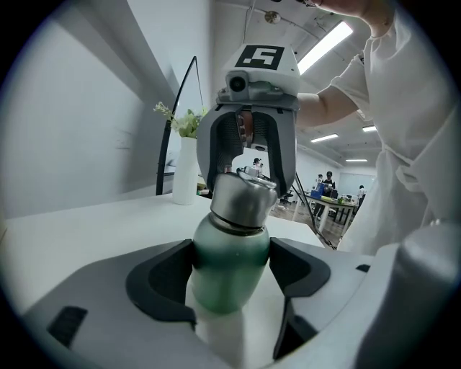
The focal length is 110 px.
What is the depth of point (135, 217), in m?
0.21
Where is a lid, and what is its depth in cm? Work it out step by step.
Pixel: (243, 199)
Endpoints: (233, 222), (251, 176)
Apparent span = √((251 − 233)² + (222 − 176)²) = 49 px
True span ≈ 3.9 cm
Depth = focal length × true span ÷ apparent span = 110 × 3.9 ÷ 49 = 8.8 cm
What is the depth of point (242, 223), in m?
0.08
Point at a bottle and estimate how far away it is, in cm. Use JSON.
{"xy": [231, 238], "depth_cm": 8.2}
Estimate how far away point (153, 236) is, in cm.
17.3
